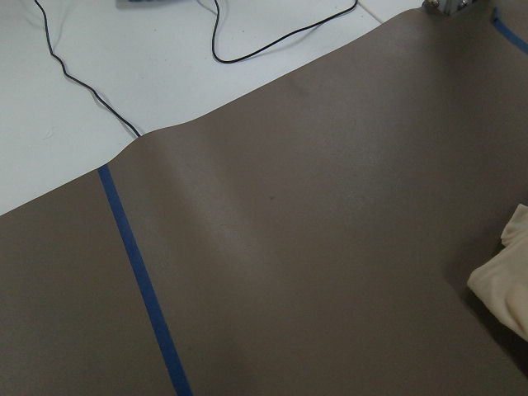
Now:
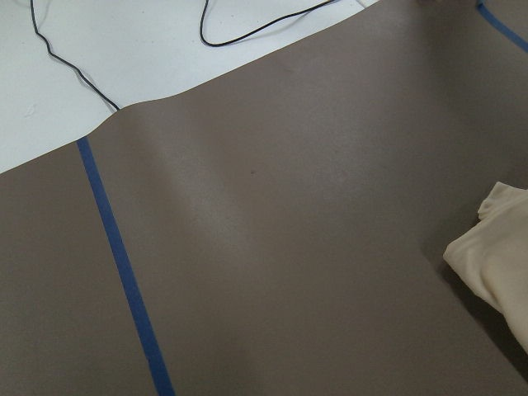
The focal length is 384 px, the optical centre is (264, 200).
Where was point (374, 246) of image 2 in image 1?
[396, 273]
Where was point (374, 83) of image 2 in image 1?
[391, 104]
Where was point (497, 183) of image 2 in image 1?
[519, 206]
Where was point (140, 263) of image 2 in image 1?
[164, 292]
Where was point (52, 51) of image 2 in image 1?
[67, 72]
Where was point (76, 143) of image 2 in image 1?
[97, 171]
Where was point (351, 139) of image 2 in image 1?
[369, 162]
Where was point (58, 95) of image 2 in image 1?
[75, 116]
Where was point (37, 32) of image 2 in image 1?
[52, 53]
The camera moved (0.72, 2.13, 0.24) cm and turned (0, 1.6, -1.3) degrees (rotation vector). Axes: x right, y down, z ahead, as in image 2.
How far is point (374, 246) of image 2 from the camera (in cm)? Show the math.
Match in image 1: (396, 273)
Lens distortion: small
With the camera's turn undone = (396, 273) rotated by (0, -1.6, 1.3) degrees = (382, 275)
Parallax in y = 275 - 246 = 29 px
Pixels from centre = 275 - 200 = 75 px
Depth = (focal length * move down - pixels from centre * move ahead) / parallax = (384 * 2.13 - 75 * 0.24) / 29 = (817.92 - 18) / 29 = 799.92 / 29 = 27.6 cm
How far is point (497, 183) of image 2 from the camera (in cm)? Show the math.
Match in image 1: (519, 206)
Lens distortion: small
With the camera's turn undone = (519, 206) rotated by (0, -1.6, 1.3) degrees = (504, 211)
Parallax in y = 211 - 183 = 28 px
Pixels from centre = 211 - 200 = 11 px
Depth = (focal length * move down - pixels from centre * move ahead) / parallax = (384 * 2.13 - 11 * 0.24) / 28 = (817.92 - 2.64) / 28 = 815.28 / 28 = 29.1 cm
